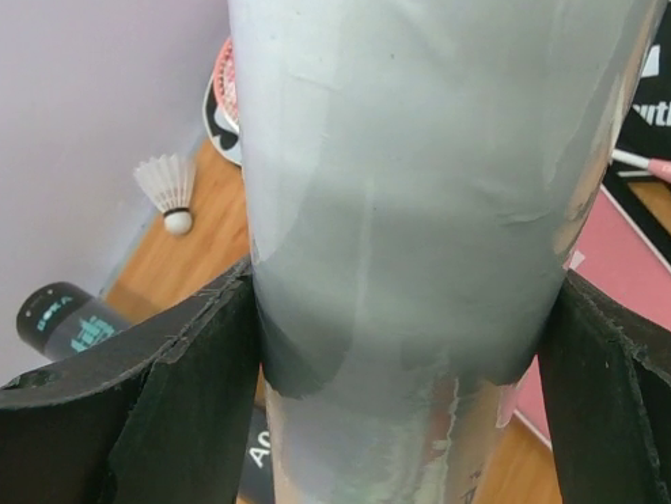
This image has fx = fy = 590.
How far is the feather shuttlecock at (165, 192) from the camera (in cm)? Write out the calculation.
Physical span ≈ 7.3 cm
Endpoints: (165, 155), (165, 226)
Span in the image = 226 − 155 = 71 px
Distance from the camera = focal length × physical span / span in the image = 590 × 7.3 / 71 = 60.7 cm
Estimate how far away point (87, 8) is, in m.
0.56
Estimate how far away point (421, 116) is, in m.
0.07
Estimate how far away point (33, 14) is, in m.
0.53
